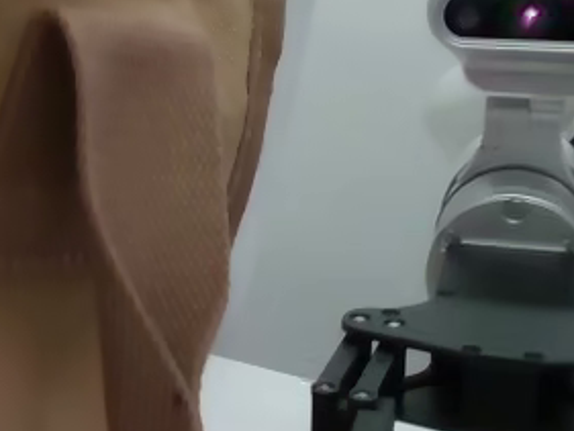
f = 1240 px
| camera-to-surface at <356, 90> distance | 4.8 feet |
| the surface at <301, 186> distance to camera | 4.9 feet |
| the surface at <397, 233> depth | 4.9 feet |
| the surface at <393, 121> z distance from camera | 4.9 feet |
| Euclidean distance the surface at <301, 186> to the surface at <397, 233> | 0.4 feet |
